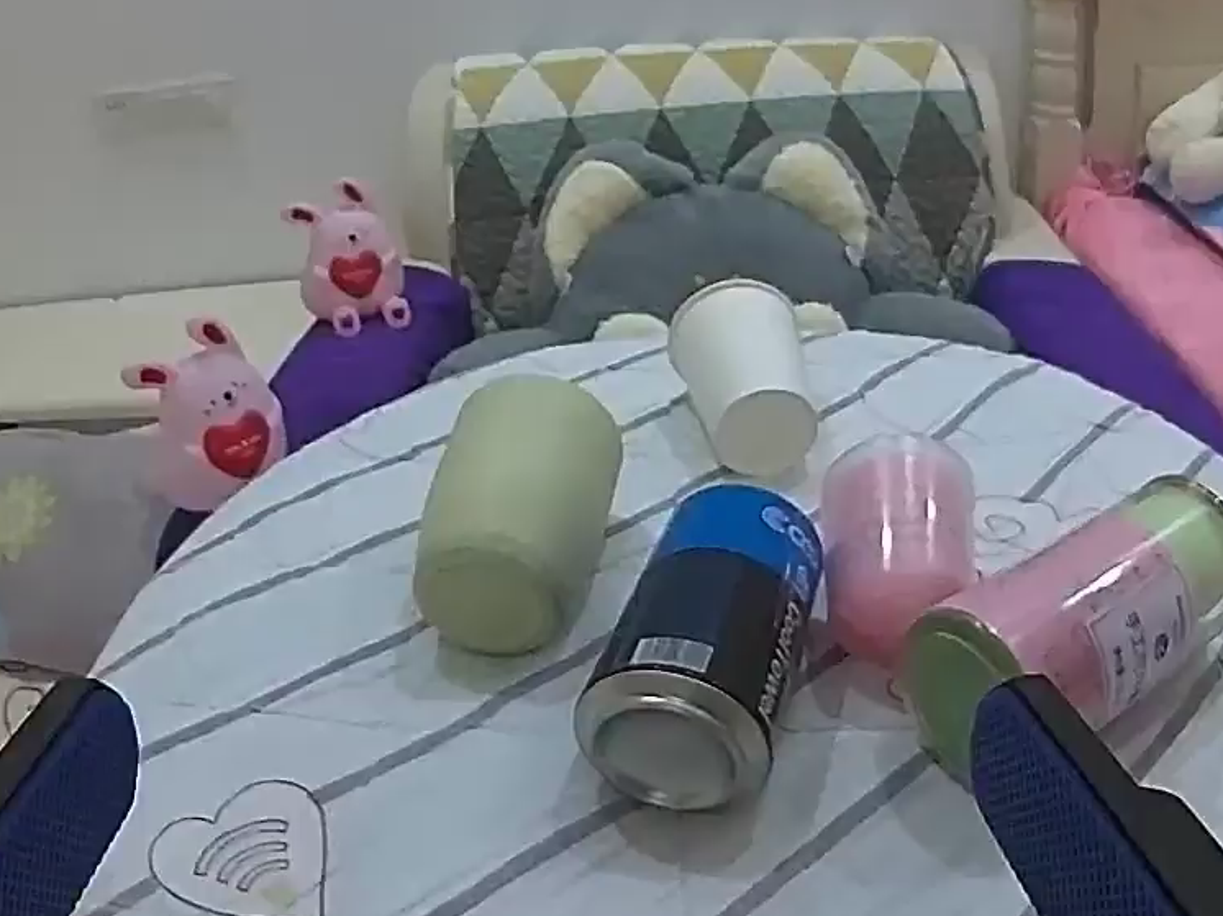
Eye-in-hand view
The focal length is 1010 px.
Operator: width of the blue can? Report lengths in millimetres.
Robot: Around 60 mm, I'd say.
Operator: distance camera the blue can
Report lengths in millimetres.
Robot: About 286 mm.
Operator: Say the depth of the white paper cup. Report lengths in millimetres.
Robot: It's about 486 mm away.
